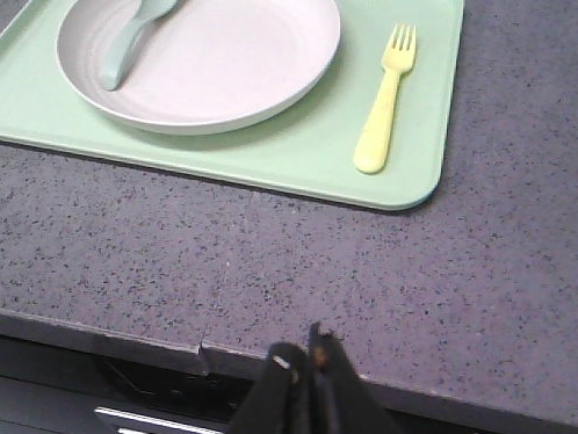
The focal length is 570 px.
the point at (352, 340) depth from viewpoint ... 0.326 metres
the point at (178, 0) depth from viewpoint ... 0.527 metres
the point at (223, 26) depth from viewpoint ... 0.504 metres
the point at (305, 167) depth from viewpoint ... 0.404 metres
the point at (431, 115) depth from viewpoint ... 0.427 metres
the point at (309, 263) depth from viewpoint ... 0.359 metres
